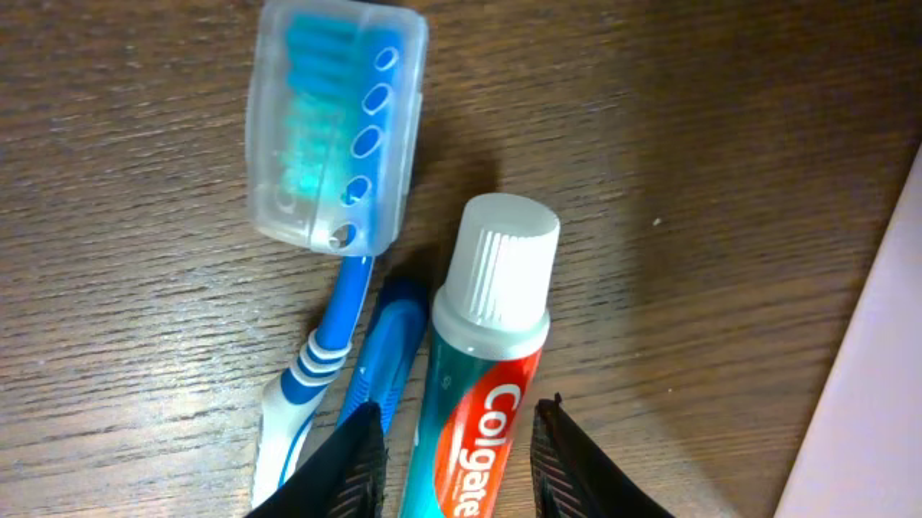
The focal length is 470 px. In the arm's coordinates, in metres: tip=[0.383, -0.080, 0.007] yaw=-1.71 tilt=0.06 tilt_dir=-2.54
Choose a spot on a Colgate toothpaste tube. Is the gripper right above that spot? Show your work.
Colgate toothpaste tube: pixel (483, 359)
Going straight down, the gripper lands at: (458, 425)
Offset right in the picture: about 0.004 m
Offset up in the picture: about 0.025 m
Picture right, in the arm's axes = (cos(yaw), sin(yaw)) = (cos(-1.71), sin(-1.71)) = (-0.139, -0.990)
Picture up, in the arm's axes = (-sin(yaw), cos(yaw)) = (0.990, -0.139)
Move = offset right * picture right + offset up * picture up = 0.004 * (-0.139, -0.990) + 0.025 * (0.990, -0.139) = (0.024, -0.007) m
New position = tip + move = (0.383, -0.080) + (0.024, -0.007) = (0.407, -0.087) m
Distance to move = sqrt(0.024^2 + (-0.007)^2) = 0.025 m
Lined up (within 0.02 m)? 0.025 >= 0.02, so no
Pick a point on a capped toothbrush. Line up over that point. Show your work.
Capped toothbrush: pixel (334, 130)
Going straight down, the gripper lands at: (458, 425)
Offset right in the picture: about -0.018 m
Offset up in the picture: about 0.060 m
Picture right, in the arm's axes = (cos(yaw), sin(yaw)) = (cos(-1.71), sin(-1.71)) = (-0.139, -0.990)
Picture up, in the arm's axes = (-sin(yaw), cos(yaw)) = (0.990, -0.139)
Move = offset right * picture right + offset up * picture up = -0.018 * (-0.139, -0.990) + 0.060 * (0.990, -0.139) = (0.062, 0.009) m
New position = tip + move = (0.383, -0.080) + (0.062, 0.009) = (0.445, -0.071) m
Distance to move = sqrt(0.062^2 + 0.009^2) = 0.063 m
Lined up to begin with (within 0.02 m)? 0.063 >= 0.02, so no
